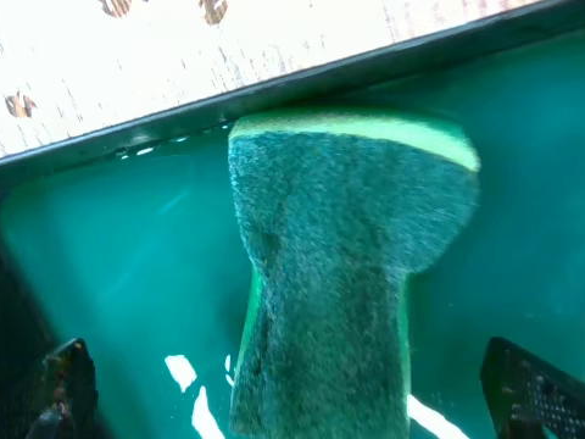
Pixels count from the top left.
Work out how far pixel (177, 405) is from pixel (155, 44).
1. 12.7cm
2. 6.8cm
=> 1
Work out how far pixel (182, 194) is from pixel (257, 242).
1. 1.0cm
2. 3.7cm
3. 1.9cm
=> 2
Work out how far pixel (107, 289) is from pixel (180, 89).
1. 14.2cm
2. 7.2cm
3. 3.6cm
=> 2
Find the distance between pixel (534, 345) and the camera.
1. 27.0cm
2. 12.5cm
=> 2
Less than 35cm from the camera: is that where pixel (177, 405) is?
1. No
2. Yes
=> 2
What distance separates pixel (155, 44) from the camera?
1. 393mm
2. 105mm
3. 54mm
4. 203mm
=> 2
